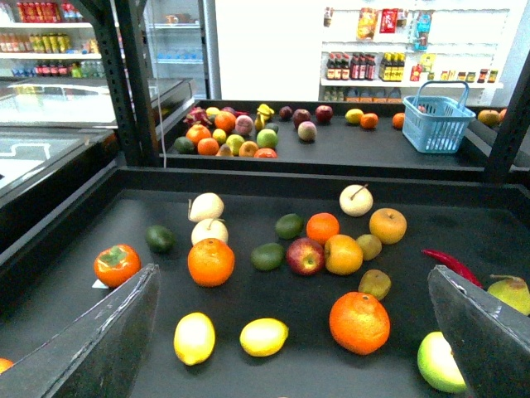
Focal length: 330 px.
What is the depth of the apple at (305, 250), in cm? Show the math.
True size ~ 8.3 cm
Endpoints: (305, 237), (305, 275)
Apparent size = 275 - 237 = 38 px
Depth = focal length * true size / apparent size = 330 * 8.3 / 38 = 72.1 cm
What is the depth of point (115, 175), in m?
1.044
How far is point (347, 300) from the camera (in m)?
0.563
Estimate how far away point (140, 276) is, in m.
0.091
